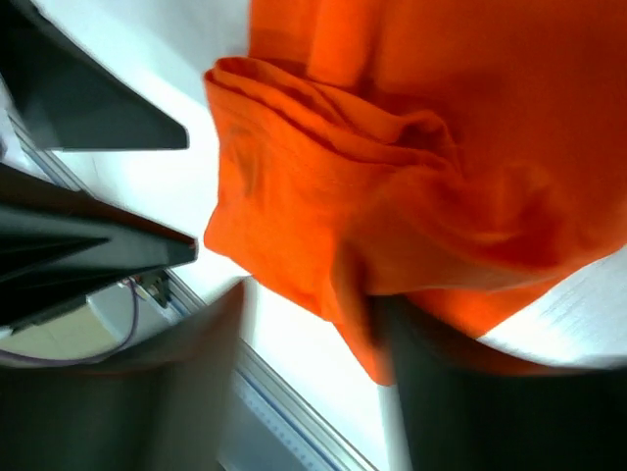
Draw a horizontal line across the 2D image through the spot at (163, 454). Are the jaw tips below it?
no
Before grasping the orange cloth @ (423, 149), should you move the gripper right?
yes
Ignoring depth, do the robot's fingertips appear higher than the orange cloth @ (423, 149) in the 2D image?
no
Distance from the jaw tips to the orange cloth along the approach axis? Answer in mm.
33 mm
